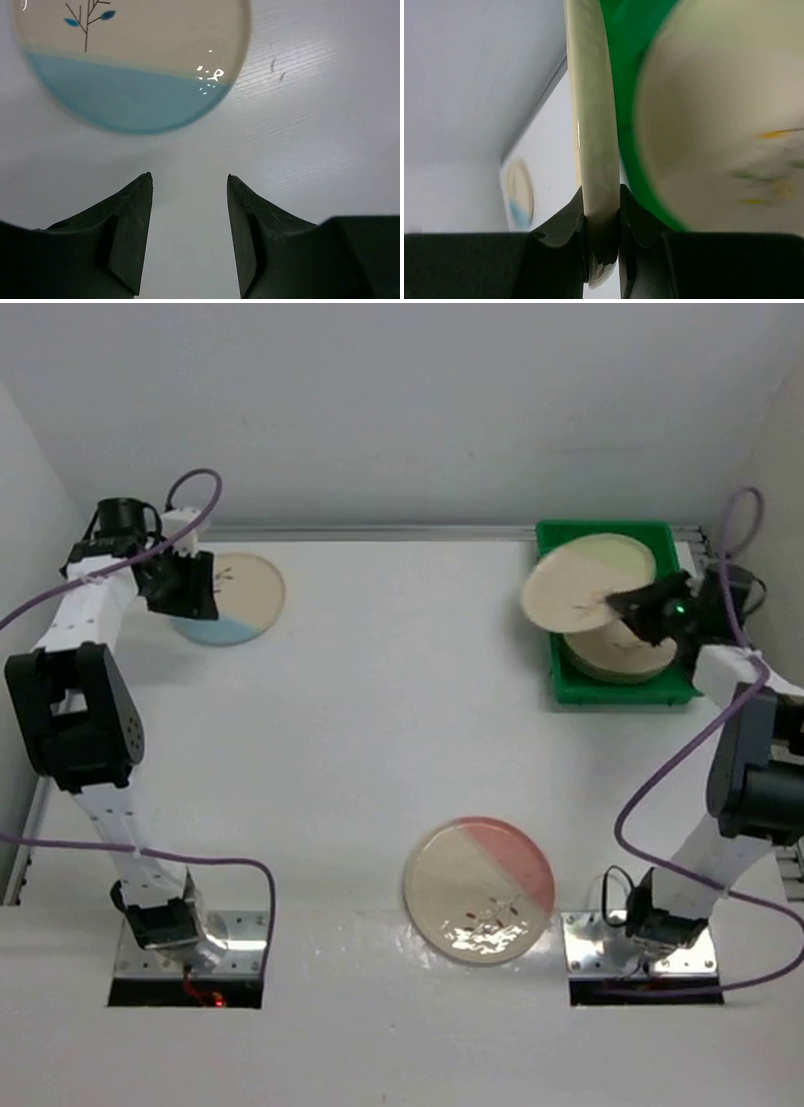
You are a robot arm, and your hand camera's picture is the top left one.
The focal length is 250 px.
**Question:** Tell me the distance between the camera and the blue plate at (x=125, y=62). (Unit: cm) Tell me briefly.
**Answer:** I'd estimate 23 centimetres.

**Question:** Let me know the depth of the spot at pixel (x=285, y=102). (Unit: cm) Tell me briefly.
**Answer:** Close to 26 centimetres.

**Question:** Please tell me the depth of the spot at pixel (x=9, y=51) as seen from the camera. (Unit: cm) Tell me briefly.
**Answer:** Estimated at 22 centimetres.

**Question:** Report the point-to-point distance between the spot at pixel (x=139, y=162) and the blue plate at (x=125, y=62). (Unit: cm) Tell me briefly.
**Answer:** Estimated: 10 centimetres.

**Question:** I'm wondering how far the spot at pixel (x=368, y=66) is from the spot at pixel (x=167, y=174). (Unit: cm) Tell me briefly.
**Answer:** Approximately 25 centimetres.

**Question:** Not the pixel distance, the real one: how far is the spot at pixel (x=376, y=182) from the spot at pixel (x=95, y=160)? (Unit: cm) Tell me briefly.
**Answer:** That's roughly 33 centimetres.

